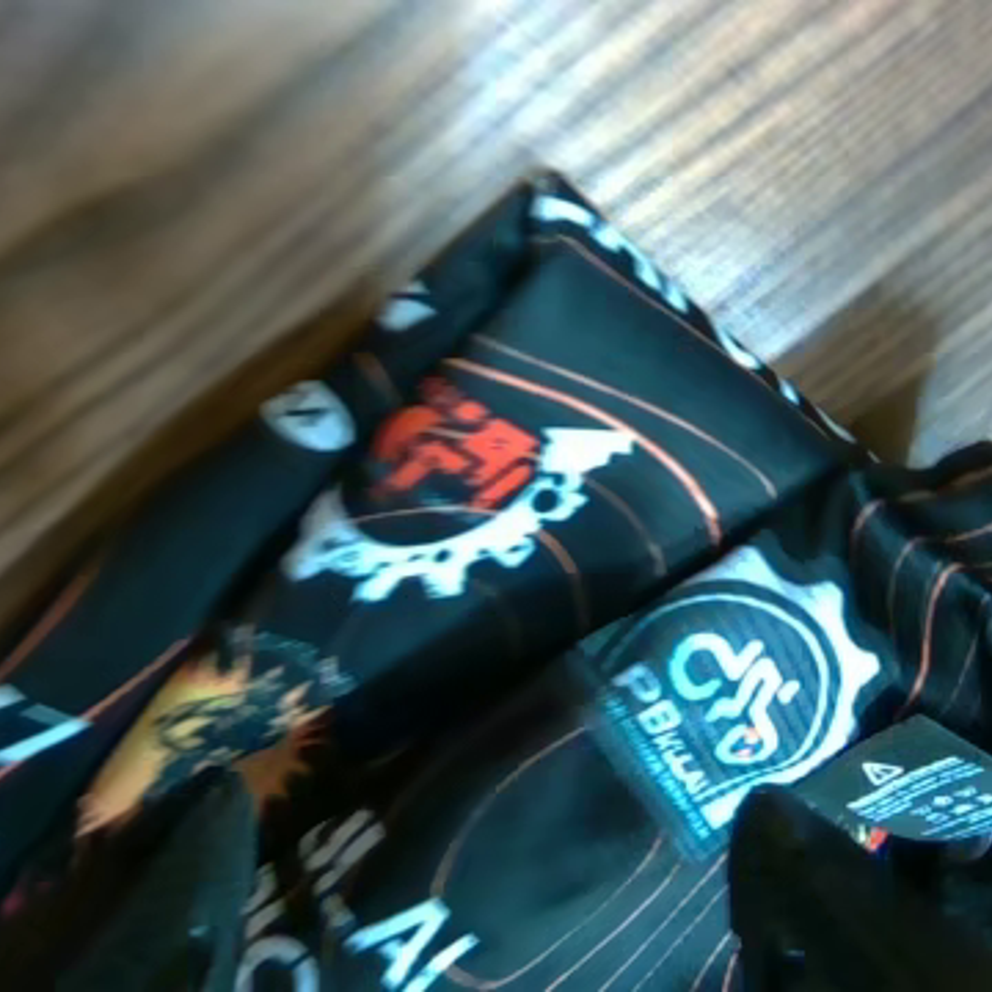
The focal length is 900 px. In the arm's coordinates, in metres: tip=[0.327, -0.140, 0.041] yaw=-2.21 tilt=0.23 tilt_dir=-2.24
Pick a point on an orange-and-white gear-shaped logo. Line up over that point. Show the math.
Orange-and-white gear-shaped logo: pixel (500, 472)
Where the gripper would land: (432, 619)
Gap right in the picture: about 0.010 m
Gap up in the picture: about 0.024 m
Picture right, in the arm's axes = (cos(yaw), sin(yaw)) = (cos(-2.21), sin(-2.21)) = (-0.597, -0.803)
Picture up, in the arm's axes = (-sin(yaw), cos(yaw)) = (0.803, -0.597)
Move = gap right * picture right + gap up * picture up = 0.010 * (-0.597, -0.803) + 0.024 * (0.803, -0.597) = (0.013, -0.022) m
Target = tip + move = (0.327, -0.140) + (0.013, -0.022) = (0.340, -0.162) m
Length of the move = sqrt(0.013^2 + (-0.022)^2) = 0.026 m
Lined up before moving (within 0.02 m)? 0.026 >= 0.02, so no
